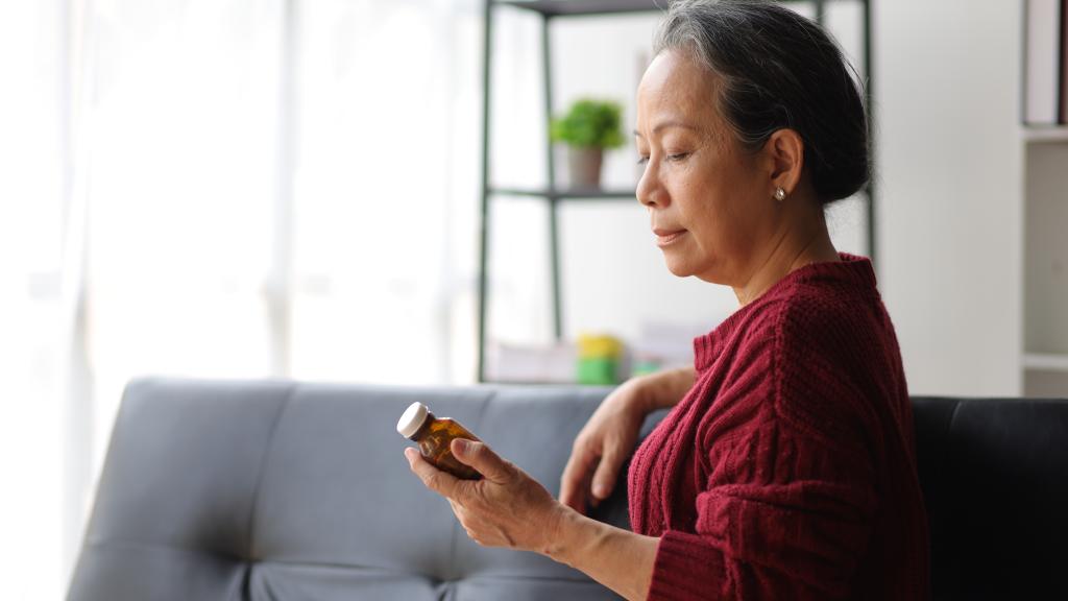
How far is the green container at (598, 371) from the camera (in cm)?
296.9
